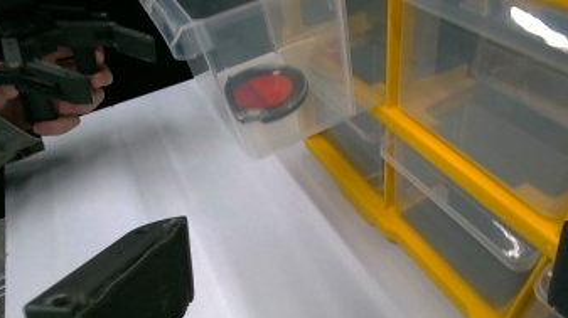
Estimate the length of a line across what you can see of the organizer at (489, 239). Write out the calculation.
Real size ≈ 11.0 cm
Edge pixels: (396, 181), (522, 284)
Apparent size = √((522 − 396)² + (284 − 181)²) = 163 px
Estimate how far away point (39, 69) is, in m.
0.266
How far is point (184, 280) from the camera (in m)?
0.085
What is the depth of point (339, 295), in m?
0.278
